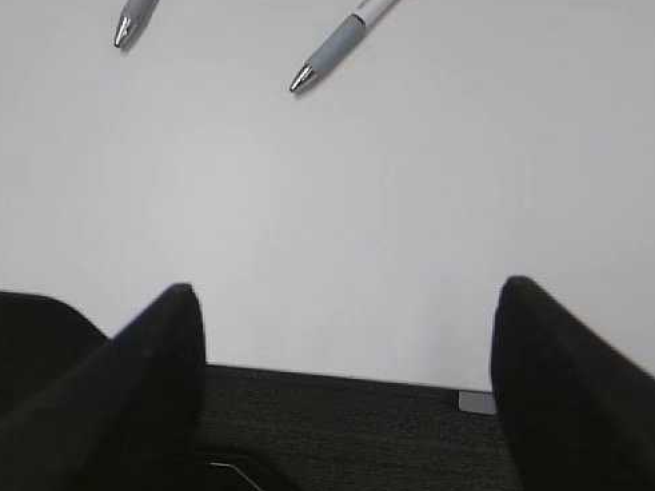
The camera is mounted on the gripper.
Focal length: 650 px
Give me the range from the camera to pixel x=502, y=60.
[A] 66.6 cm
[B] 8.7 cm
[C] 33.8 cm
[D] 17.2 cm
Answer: [C]
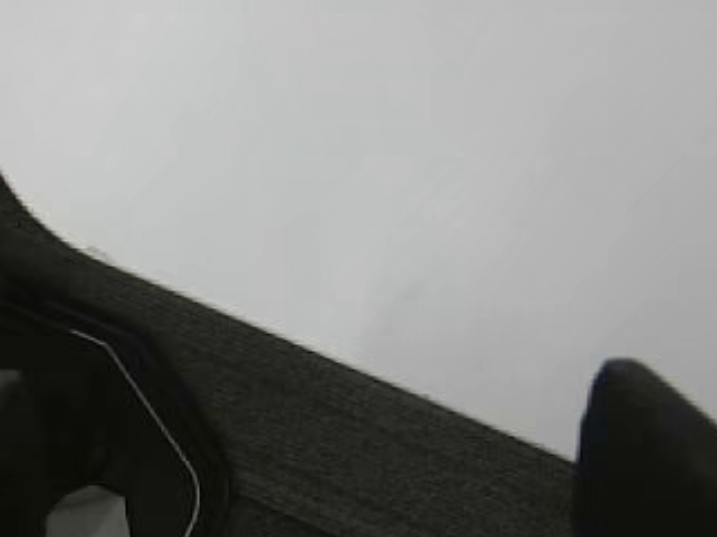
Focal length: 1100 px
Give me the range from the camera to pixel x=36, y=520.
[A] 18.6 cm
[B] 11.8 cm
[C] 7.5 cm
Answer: [B]
